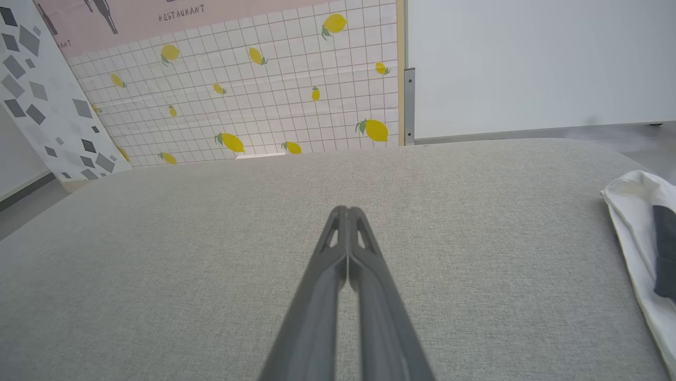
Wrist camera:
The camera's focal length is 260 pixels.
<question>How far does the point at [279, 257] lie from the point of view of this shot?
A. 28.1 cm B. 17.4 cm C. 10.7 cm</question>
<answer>A. 28.1 cm</answer>
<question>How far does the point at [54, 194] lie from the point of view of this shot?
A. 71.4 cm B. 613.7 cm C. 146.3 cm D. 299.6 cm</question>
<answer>C. 146.3 cm</answer>
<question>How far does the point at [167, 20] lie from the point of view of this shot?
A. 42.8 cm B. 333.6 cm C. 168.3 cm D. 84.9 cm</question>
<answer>D. 84.9 cm</answer>
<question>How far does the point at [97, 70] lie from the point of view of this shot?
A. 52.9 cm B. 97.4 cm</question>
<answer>B. 97.4 cm</answer>
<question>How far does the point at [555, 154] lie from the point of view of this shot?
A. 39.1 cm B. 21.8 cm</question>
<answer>A. 39.1 cm</answer>
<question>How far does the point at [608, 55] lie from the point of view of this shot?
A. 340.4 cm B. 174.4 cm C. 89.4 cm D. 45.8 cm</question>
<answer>C. 89.4 cm</answer>
